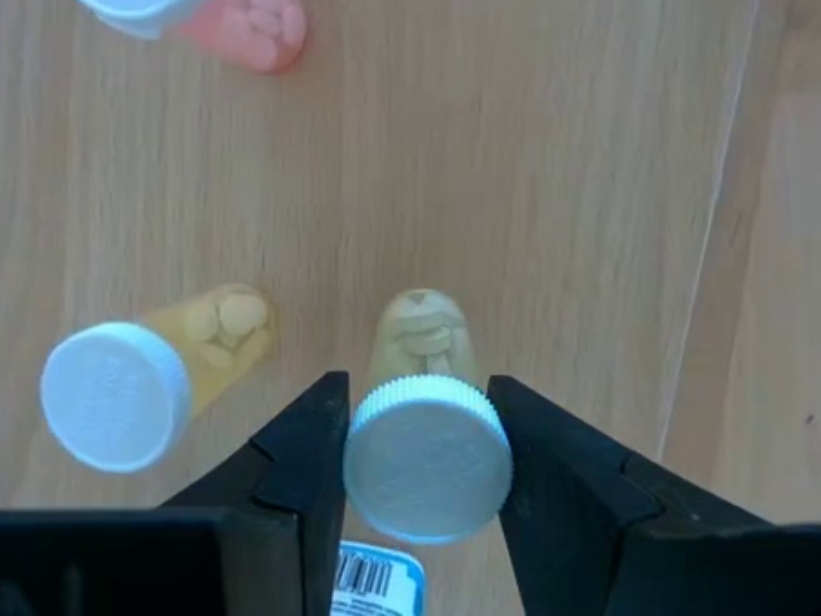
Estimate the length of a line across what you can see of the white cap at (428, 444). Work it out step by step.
True size: about 2.4 cm
Opposite edges: (428, 375), (428, 542)
Size in the image = 542 - 375 = 167 px
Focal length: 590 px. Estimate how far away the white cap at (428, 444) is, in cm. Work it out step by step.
Depth = focal length * true size / size in the image = 590 * 2.4 / 167 = 8.5 cm
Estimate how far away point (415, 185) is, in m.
0.155
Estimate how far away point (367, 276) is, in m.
0.164
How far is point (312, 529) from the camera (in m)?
0.064
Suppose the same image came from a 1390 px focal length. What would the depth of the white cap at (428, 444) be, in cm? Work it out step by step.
Depth = focal length * true size / size in the image = 1390 * 2.4 / 167 = 20.0 cm
